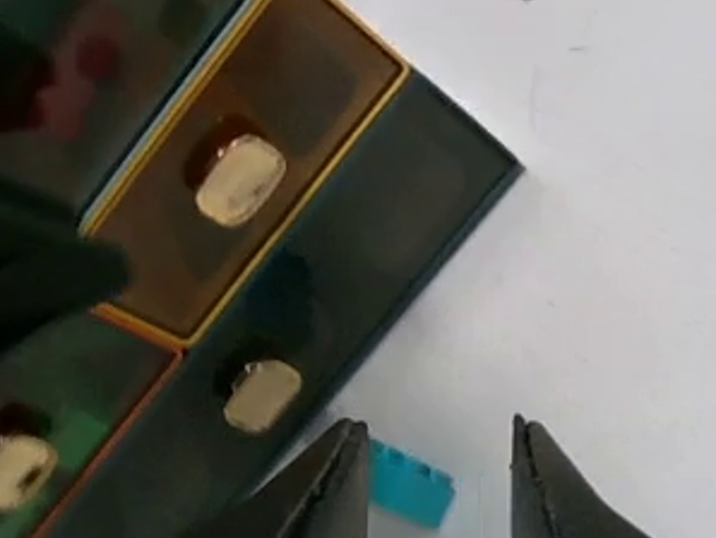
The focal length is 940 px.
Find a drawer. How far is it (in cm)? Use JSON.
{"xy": [282, 94], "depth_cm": 38.9}
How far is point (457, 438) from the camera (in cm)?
42.0
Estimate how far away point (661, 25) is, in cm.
44.6
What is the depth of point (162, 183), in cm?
38.5
